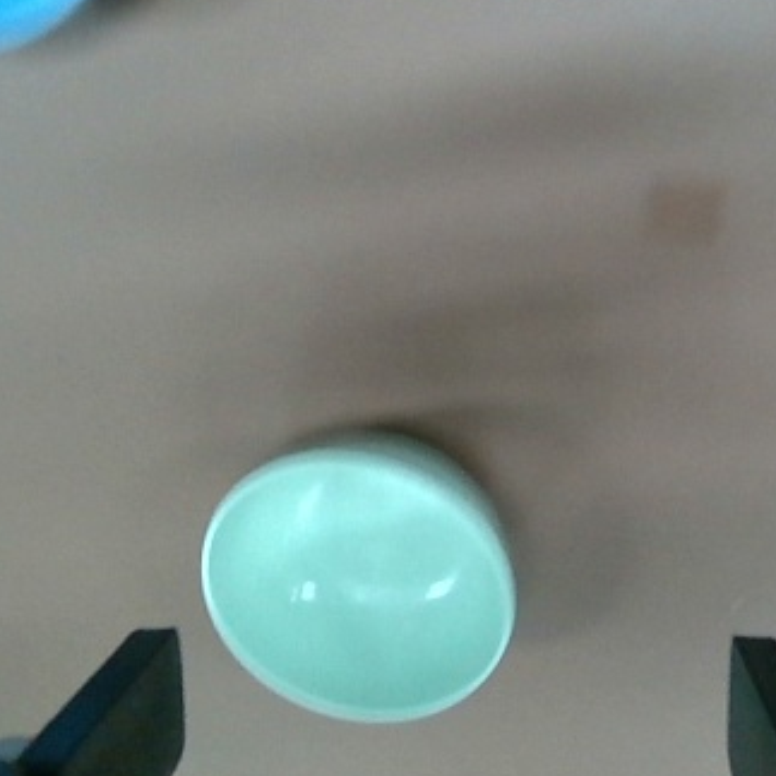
- how far in front of the tool tip is the green bowl seen at 356,556, along the approach
Use cm. Round it.
- Roughly 25 cm.
- The green bowl seen at 356,556 — left of the gripper or not?
- Yes.
